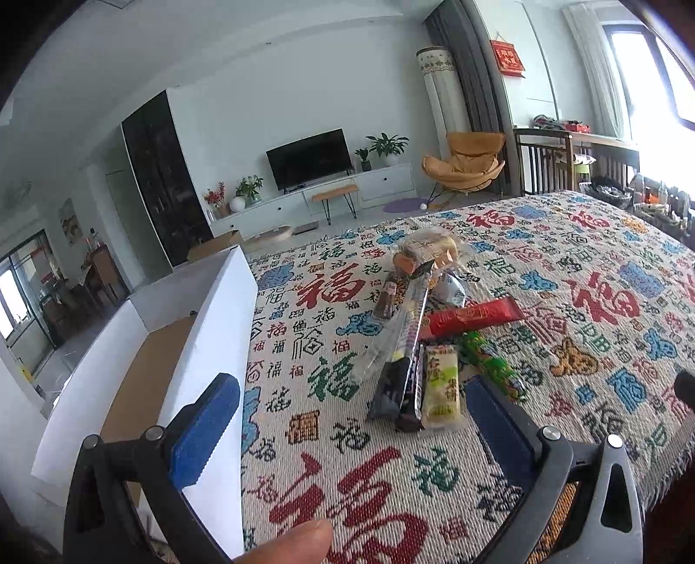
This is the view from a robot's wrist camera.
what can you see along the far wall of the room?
a tv, a white cabinet, potted plants, a small wooden stool
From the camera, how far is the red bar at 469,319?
10.6 in
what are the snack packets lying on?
a cloth covered in colourful chinese characters
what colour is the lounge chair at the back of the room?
it's tan, a sort of orangey brown.
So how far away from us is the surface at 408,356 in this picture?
9.5 in
